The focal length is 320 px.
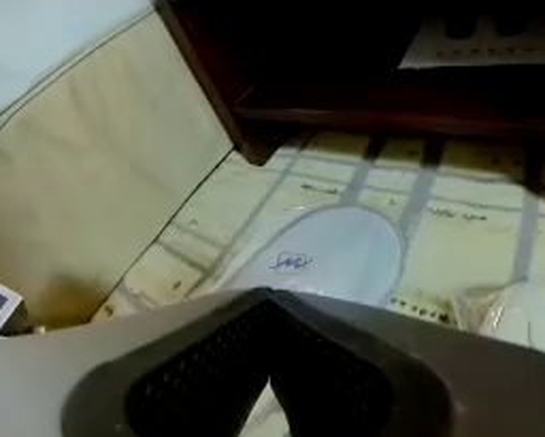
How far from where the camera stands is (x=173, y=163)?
49.1cm

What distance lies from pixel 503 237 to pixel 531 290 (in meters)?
0.062

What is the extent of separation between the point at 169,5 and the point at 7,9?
0.666ft

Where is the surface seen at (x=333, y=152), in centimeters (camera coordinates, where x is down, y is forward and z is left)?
(-9.9, 48.7, -9.5)

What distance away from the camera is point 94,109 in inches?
14.66

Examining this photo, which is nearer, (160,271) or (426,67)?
(426,67)

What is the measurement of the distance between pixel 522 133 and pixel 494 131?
25mm

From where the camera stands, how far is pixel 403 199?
14.99 inches

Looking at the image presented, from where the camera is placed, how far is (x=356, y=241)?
0.376 metres

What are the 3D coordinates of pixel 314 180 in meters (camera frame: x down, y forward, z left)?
(-0.054, 0.467, -0.060)

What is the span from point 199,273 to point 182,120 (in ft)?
0.764

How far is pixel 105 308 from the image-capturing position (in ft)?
1.529

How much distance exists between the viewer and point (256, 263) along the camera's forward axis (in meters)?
0.416

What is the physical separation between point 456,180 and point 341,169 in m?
0.158

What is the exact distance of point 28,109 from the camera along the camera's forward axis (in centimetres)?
31.2

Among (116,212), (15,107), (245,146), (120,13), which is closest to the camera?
(15,107)

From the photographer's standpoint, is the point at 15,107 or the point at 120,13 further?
the point at 120,13

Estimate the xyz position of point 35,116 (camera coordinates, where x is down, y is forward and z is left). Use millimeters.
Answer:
(-107, 320, 288)

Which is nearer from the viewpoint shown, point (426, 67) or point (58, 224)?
point (426, 67)

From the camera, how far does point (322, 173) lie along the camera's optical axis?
1.537ft

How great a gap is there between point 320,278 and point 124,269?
30.2cm

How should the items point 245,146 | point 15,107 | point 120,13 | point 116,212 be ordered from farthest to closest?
point 245,146 > point 116,212 > point 120,13 > point 15,107

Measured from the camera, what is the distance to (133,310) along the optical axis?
44.4 centimetres
